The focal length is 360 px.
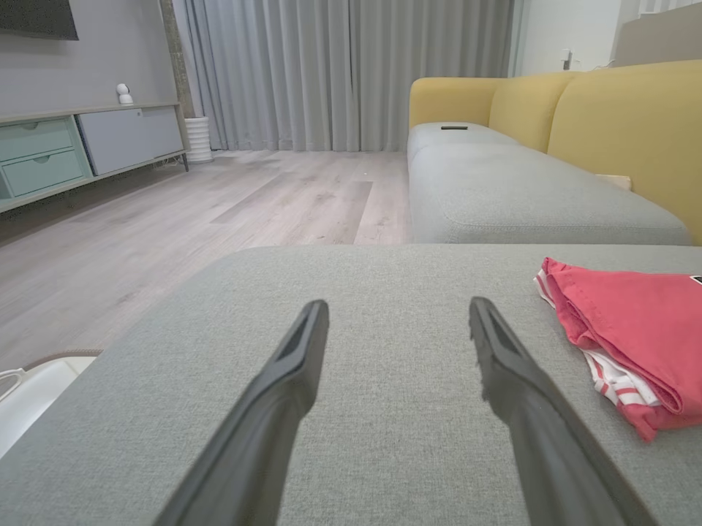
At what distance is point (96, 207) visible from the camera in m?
2.16

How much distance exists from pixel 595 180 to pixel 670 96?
10.25 inches

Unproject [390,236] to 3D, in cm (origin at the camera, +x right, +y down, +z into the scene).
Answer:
(17.4, -11.8, 157.1)

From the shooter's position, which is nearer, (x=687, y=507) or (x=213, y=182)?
(x=687, y=507)

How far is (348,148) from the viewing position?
12.704 feet

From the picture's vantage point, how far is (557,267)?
33.2 cm

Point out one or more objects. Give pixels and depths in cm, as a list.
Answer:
- sofa (696, 147): 70.5 cm

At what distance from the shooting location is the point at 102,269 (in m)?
1.38

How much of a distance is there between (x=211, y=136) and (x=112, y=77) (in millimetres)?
1336

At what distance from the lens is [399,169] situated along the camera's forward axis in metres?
2.88

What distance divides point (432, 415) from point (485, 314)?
173mm

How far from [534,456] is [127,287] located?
141.1cm

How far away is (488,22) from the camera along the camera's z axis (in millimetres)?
3214

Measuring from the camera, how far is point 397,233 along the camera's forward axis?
160.2cm

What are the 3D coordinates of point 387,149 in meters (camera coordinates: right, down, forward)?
(0.398, -1.212, 3.832)

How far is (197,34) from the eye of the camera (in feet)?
11.85

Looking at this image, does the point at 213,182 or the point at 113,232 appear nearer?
the point at 113,232

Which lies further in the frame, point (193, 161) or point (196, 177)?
point (193, 161)
